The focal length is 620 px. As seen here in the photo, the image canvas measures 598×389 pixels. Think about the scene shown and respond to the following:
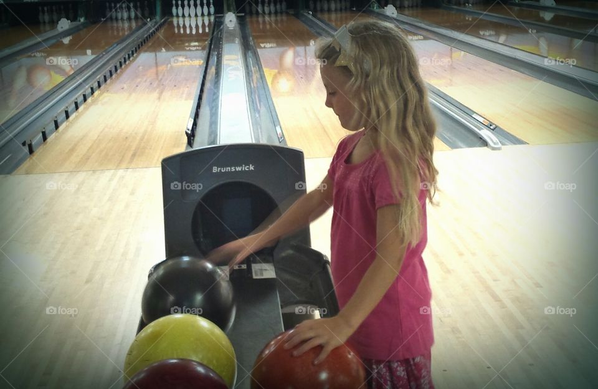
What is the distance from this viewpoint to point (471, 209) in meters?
2.76

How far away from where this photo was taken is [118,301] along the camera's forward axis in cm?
220

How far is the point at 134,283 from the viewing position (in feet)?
7.61

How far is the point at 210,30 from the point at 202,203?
6464 mm

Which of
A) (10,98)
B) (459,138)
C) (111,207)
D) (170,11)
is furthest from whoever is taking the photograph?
(170,11)

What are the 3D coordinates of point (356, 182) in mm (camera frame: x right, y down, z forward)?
(111, -22, 1195)

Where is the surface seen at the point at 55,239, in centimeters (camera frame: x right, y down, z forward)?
(-102, 19, 262)

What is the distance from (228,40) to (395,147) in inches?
227

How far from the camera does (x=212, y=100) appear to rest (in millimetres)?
4250

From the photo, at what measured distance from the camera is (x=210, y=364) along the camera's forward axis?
4.24 feet

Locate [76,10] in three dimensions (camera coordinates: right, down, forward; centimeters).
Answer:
(-333, -276, 933)

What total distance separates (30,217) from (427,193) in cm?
216

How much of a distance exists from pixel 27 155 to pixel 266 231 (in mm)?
2609

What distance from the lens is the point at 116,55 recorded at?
6.35 m

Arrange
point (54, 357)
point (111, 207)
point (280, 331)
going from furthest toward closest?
point (111, 207) → point (54, 357) → point (280, 331)

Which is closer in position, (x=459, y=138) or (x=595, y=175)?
(x=595, y=175)

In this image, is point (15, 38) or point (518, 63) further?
point (15, 38)

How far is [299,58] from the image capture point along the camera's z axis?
6.10m

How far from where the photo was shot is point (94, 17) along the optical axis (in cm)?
930

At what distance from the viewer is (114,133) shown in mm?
4047

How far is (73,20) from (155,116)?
5.78 metres

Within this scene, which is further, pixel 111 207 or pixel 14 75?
pixel 14 75

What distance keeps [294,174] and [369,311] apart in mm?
791
